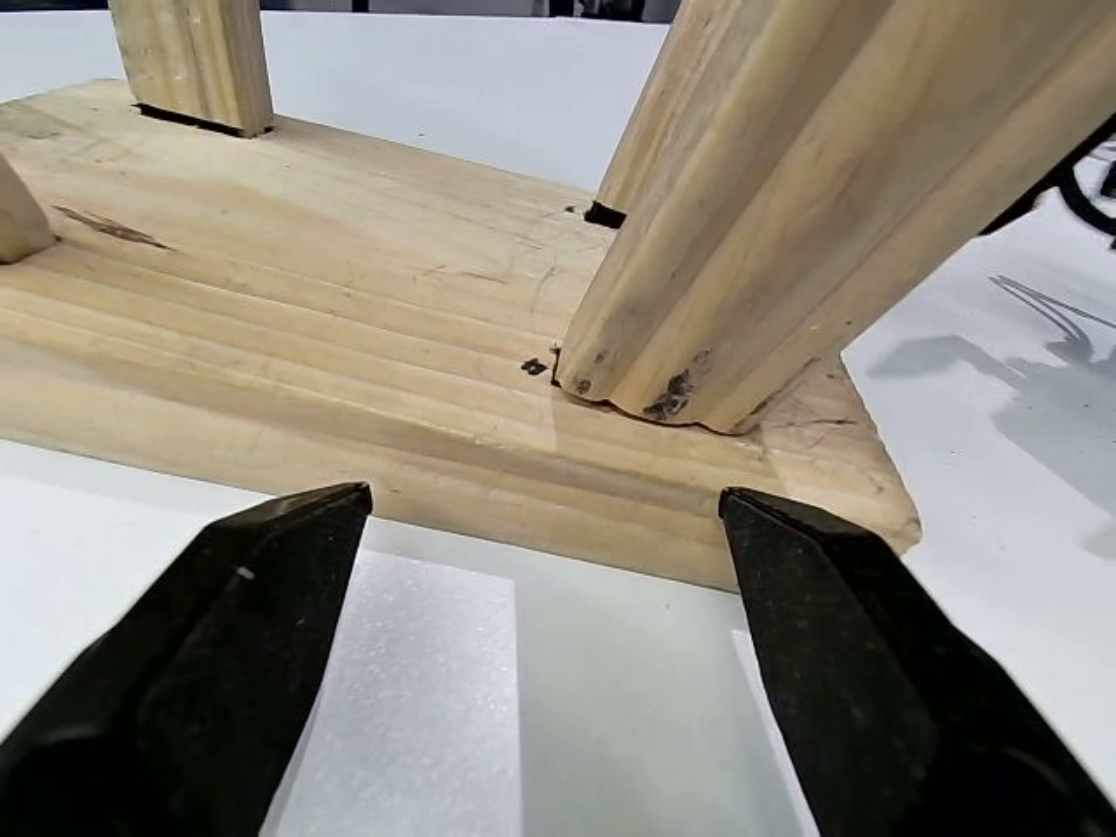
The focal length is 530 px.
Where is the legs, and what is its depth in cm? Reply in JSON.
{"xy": [820, 210], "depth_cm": 8.3}
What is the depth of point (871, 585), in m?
0.063
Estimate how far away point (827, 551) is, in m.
0.068
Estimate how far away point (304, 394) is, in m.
0.096
